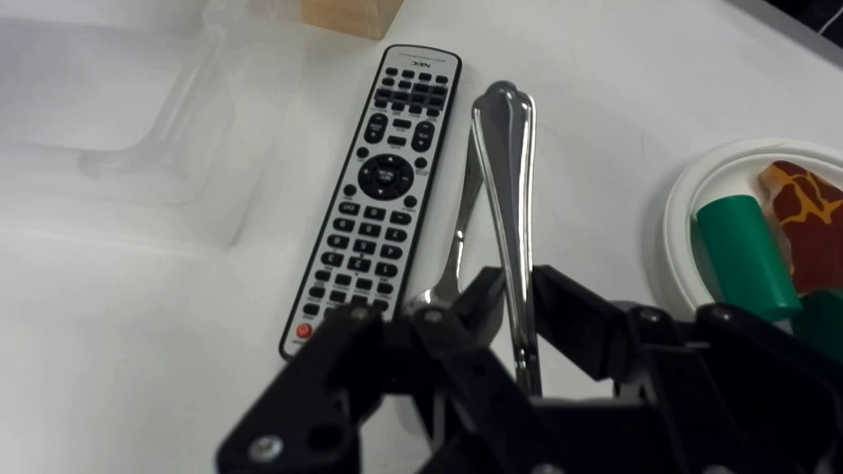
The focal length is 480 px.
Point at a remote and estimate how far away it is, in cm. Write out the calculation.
Pixel: (361, 259)
Opposite edges: (333, 193), (420, 224)
Size in the image = sqrt((420 - 333)**2 + (224 - 193)**2) = 92 px
Actual size ~ 4.9 cm
Depth = focal length * actual size / size in the image = 480 * 4.9 / 92 = 25.6 cm
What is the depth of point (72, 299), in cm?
24.7
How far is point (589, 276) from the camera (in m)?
0.256
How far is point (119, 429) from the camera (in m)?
0.219
